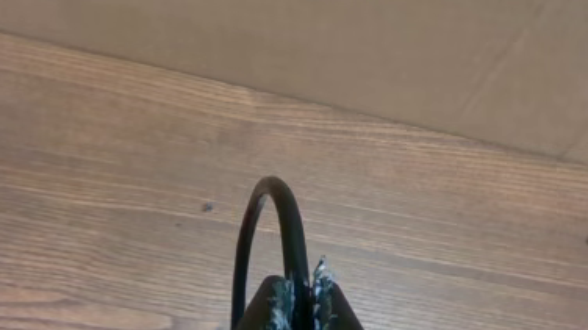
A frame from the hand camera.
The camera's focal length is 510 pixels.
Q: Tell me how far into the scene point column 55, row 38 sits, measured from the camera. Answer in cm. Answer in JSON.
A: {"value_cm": 53.6}
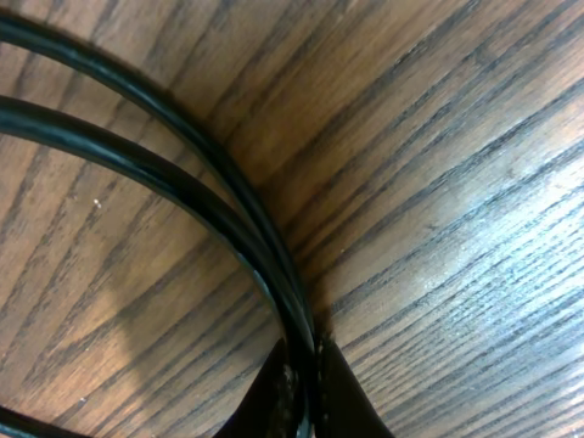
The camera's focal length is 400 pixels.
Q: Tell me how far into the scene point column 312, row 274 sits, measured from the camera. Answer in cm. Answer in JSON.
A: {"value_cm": 8.6}
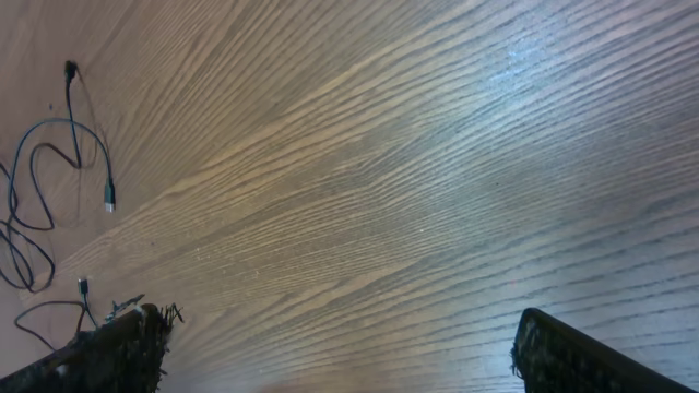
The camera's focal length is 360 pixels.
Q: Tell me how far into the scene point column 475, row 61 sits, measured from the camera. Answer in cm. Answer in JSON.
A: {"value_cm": 23.5}
